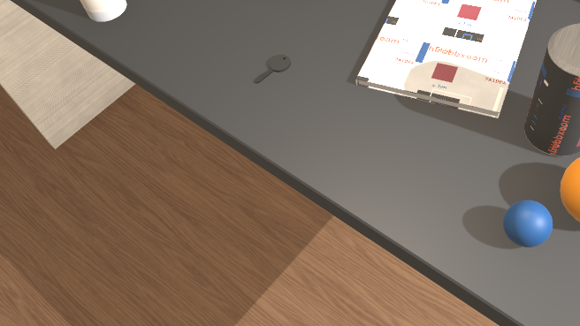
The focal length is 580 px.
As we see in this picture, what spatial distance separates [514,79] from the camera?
0.634m

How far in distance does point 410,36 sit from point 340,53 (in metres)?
0.085

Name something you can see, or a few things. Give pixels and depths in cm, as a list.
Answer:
- book (454, 34): 67.2 cm
- can (574, 87): 48.6 cm
- key (276, 66): 69.6 cm
- ball (527, 223): 48.8 cm

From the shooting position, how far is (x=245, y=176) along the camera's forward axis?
5.450 ft

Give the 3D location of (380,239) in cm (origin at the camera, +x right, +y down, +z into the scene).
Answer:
(8.9, 7.6, 55.9)

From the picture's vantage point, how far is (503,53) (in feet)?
2.113

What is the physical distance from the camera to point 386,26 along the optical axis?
2.285 feet

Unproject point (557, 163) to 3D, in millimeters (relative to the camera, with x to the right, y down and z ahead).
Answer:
(269, 1, 563)

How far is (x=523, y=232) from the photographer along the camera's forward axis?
49.0cm

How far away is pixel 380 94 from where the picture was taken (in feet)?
2.132

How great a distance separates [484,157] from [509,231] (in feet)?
0.342

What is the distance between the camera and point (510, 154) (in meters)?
0.578

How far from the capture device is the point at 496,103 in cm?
60.4
